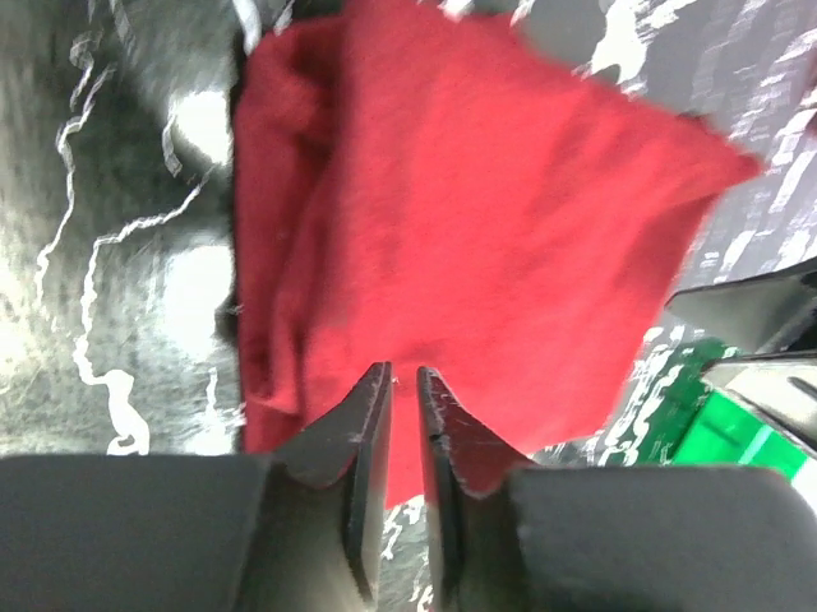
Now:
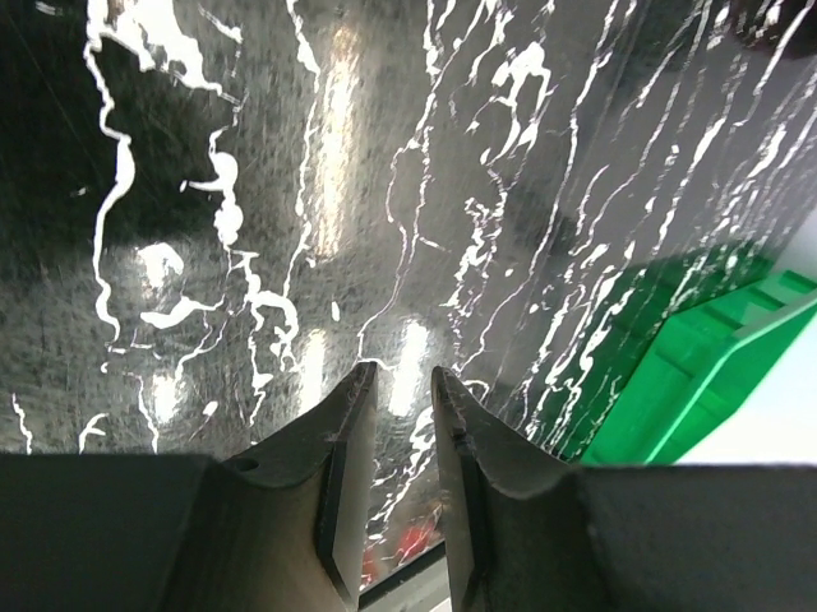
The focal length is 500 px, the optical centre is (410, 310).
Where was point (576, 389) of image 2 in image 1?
[632, 452]
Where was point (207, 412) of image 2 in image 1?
hidden
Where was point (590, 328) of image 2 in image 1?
[645, 397]
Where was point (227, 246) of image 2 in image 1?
hidden
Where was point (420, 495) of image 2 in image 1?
hidden
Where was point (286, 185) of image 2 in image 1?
hidden
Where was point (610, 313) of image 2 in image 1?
[661, 384]
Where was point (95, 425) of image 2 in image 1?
hidden
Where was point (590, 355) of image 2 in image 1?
[646, 420]
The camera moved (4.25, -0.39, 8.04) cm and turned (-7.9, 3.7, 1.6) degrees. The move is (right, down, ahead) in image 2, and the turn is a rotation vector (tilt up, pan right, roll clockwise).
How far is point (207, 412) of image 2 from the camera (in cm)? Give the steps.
Same point in image 1: hidden, so can't triangulate
Depth by eye ≈ 18.7 cm
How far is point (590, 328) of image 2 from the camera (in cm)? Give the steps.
Same point in image 1: (645, 397)
Lens distortion: small
Corrected for the turn = (645, 397) rotated by (7.9, -3.7, -1.6) degrees = (605, 320)
Parallax in x = 605 - 590 = 15 px
Pixels from centre = 605 - 410 = 195 px
Depth = (focal length * move right - pixels from centre * move ahead) / parallax = (500 * 4.25 - 195 * 8.04) / 15 = (2125 - 1567.8) / 15 = 557.2 / 15 = 37.1 cm
